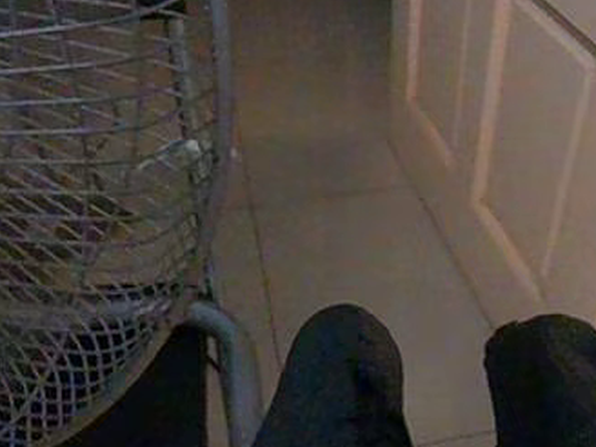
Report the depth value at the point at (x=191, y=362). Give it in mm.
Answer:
The camera is 525 mm from the point at (x=191, y=362).
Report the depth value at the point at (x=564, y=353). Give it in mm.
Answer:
The camera is 78 mm from the point at (x=564, y=353).
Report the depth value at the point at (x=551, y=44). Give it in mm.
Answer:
The camera is 784 mm from the point at (x=551, y=44).
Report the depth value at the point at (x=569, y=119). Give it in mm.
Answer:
The camera is 768 mm from the point at (x=569, y=119).
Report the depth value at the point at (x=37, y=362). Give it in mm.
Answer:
The camera is 314 mm from the point at (x=37, y=362).
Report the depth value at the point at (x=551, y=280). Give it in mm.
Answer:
The camera is 857 mm from the point at (x=551, y=280).
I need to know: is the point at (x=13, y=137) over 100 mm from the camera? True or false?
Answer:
True.
